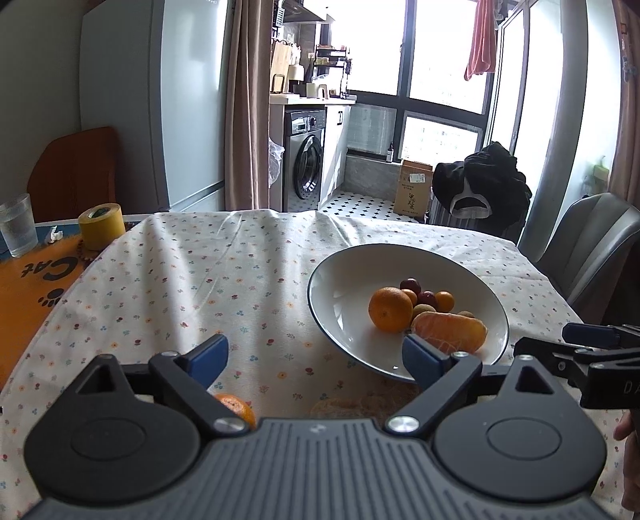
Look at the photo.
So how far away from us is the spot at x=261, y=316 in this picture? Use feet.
It's 1.0 feet away.
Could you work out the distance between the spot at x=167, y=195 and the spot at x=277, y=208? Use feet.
Roughly 2.8 feet in a straight line.
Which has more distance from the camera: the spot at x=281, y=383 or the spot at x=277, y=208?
My answer is the spot at x=277, y=208.
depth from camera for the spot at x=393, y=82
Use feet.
It's roughly 7.6 feet from the lens.
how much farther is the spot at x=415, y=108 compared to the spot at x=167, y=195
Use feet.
4.8 feet behind.
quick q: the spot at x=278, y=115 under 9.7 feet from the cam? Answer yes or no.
yes
